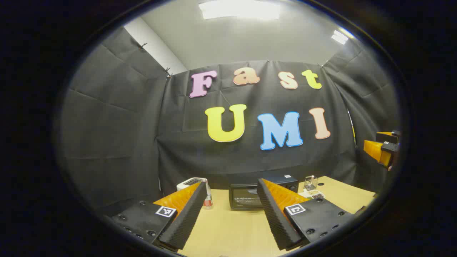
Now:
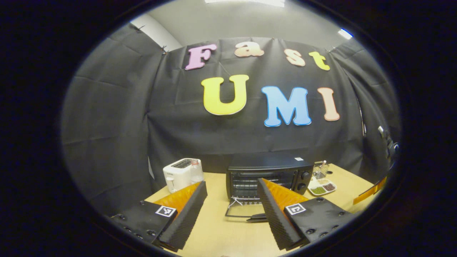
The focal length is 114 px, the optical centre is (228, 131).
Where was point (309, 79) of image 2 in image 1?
[301, 101]
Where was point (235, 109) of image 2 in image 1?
[235, 137]
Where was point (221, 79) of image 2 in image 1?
[222, 109]
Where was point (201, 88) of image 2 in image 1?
[205, 117]
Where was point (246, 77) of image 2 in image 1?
[244, 106]
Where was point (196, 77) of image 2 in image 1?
[200, 105]
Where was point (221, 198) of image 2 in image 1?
[224, 208]
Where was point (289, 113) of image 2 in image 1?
[282, 137]
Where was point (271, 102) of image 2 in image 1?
[266, 129]
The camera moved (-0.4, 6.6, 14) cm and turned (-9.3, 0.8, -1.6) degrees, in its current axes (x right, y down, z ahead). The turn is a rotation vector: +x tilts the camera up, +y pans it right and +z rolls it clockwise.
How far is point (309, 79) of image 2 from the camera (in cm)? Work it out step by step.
In image 1: (301, 101)
Lens distortion: too large to triangulate
Depth ≈ 67.0 cm
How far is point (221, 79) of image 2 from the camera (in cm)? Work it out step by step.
In image 1: (222, 109)
Lens distortion: too large to triangulate
Depth ≈ 76.5 cm
